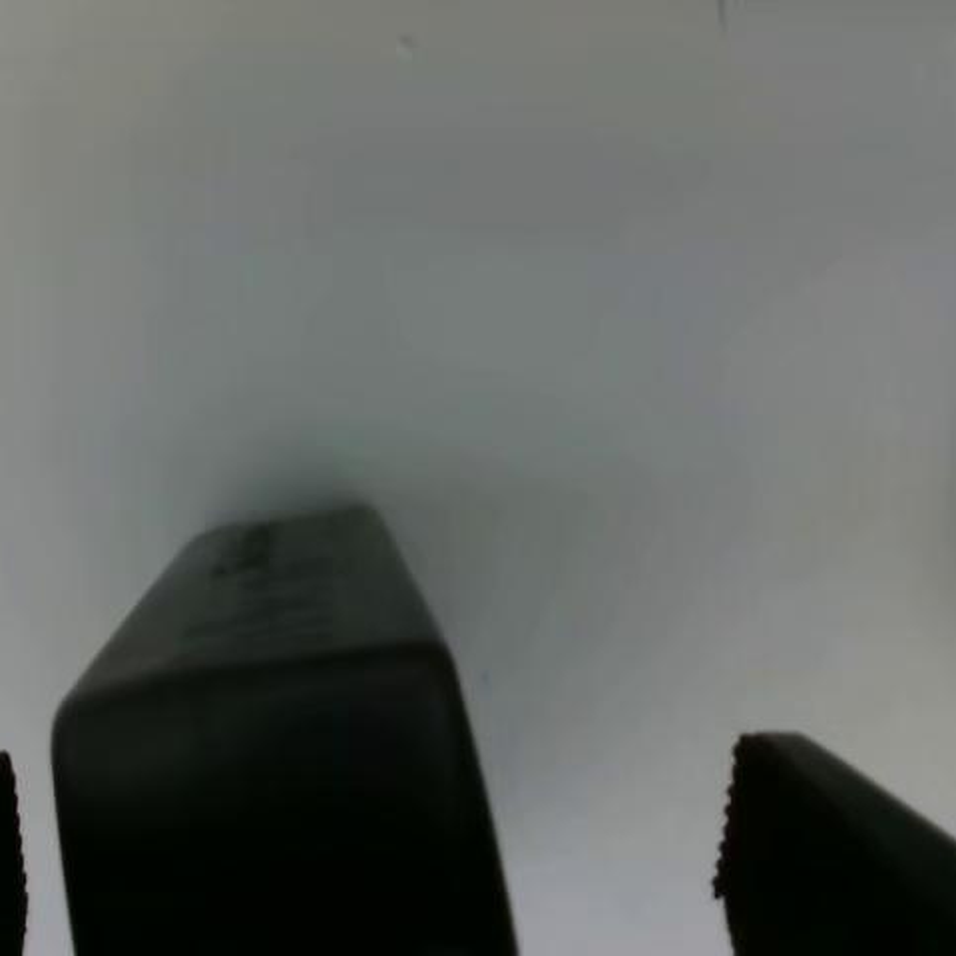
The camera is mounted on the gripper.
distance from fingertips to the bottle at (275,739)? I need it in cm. 2.7 cm.
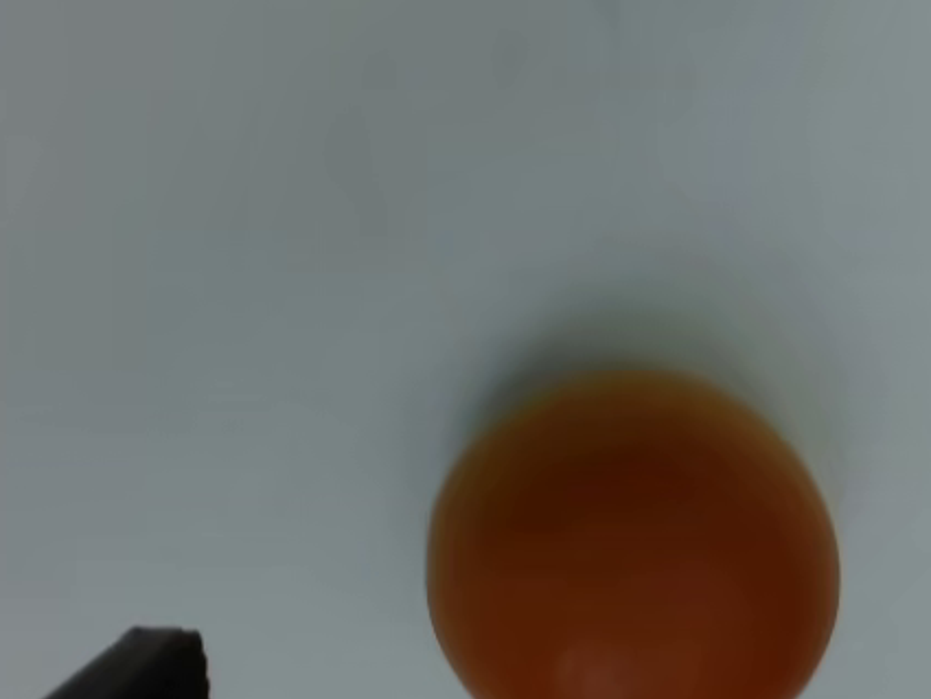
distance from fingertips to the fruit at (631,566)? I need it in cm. 8.1 cm.
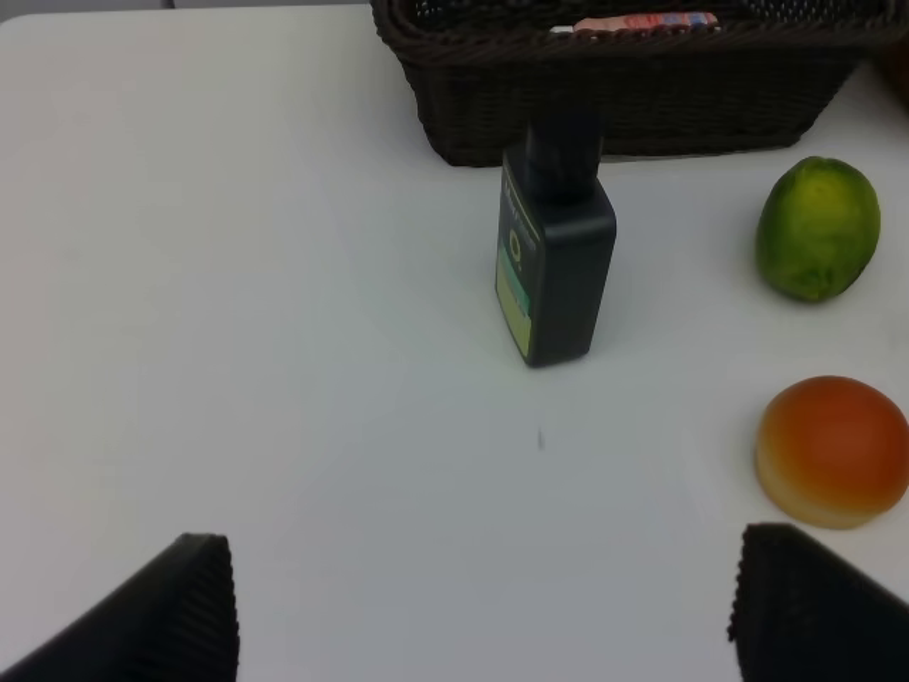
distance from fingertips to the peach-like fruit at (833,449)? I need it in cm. 27.2 cm.
